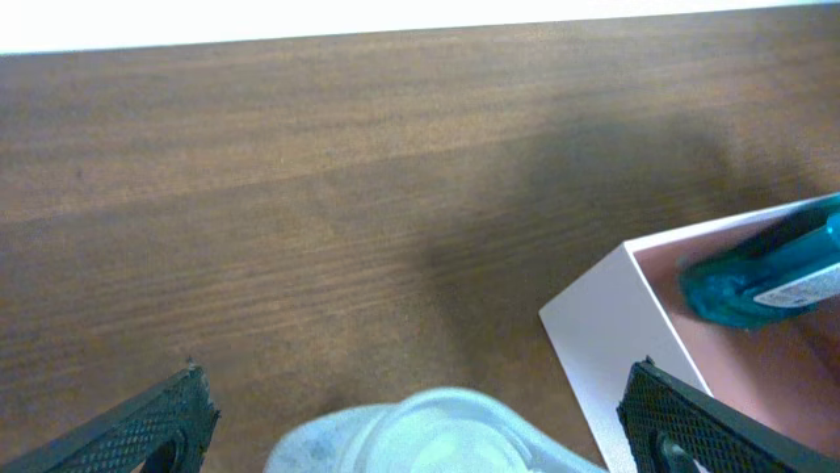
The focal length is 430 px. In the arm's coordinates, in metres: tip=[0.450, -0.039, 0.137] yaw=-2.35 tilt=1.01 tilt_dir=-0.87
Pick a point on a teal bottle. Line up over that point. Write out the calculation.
Teal bottle: at (763, 283)
Spot straight below the gripper: (375, 448)
Gap right in the picture ~ 0.222 m
Gap up in the picture ~ 0.090 m
Picture right, in the arm's axes = (cos(yaw), sin(yaw)) = (cos(-2.35), sin(-2.35)) = (-0.703, -0.711)
Picture up, in the arm's axes = (-sin(yaw), cos(yaw)) = (0.711, -0.703)
Move = gap right * picture right + gap up * picture up = 0.222 * (-0.703, -0.711) + 0.090 * (0.711, -0.703) = (-0.092, -0.221) m
Target = tip + move = (0.450, -0.039) + (-0.092, -0.221) = (0.358, -0.260) m
Length of the move = sqrt((-0.092)**2 + (-0.221)**2) = 0.239 m
Lined up before moving (within 0.02 m)? 0.239 >= 0.02, so no
